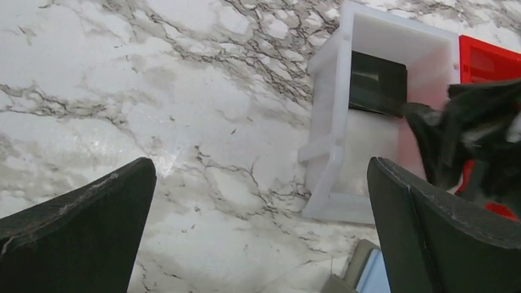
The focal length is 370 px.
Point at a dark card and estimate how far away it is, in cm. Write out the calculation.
Pixel: (377, 84)
Endpoints: (372, 113), (382, 58)
Apparent size = sqrt((382 - 372)^2 + (113 - 58)^2) = 56 px
Actual size ≈ 6.0 cm
Distance = focal length * actual size / apparent size = 370 * 6.0 / 56 = 39.6 cm
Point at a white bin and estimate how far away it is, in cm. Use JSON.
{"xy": [333, 148], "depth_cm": 27.7}
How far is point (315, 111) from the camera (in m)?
0.354
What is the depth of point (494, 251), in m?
0.065
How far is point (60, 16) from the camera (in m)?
0.313
